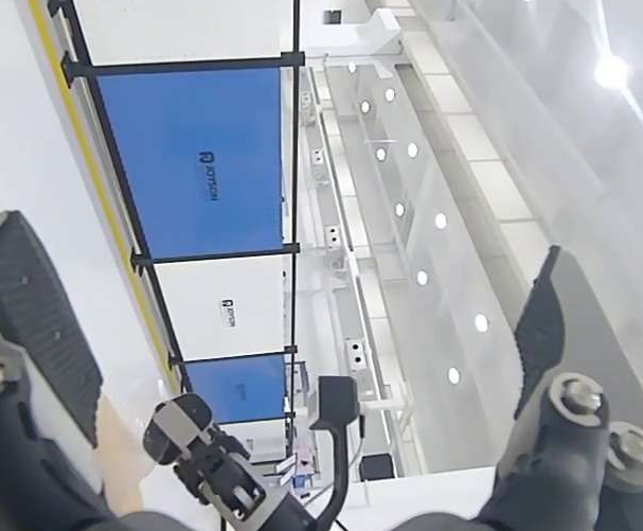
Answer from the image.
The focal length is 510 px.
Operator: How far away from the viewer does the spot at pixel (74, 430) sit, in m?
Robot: 0.09
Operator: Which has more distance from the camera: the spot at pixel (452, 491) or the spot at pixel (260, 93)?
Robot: spot at pixel (452, 491)
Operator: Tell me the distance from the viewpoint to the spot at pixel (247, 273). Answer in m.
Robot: 3.72
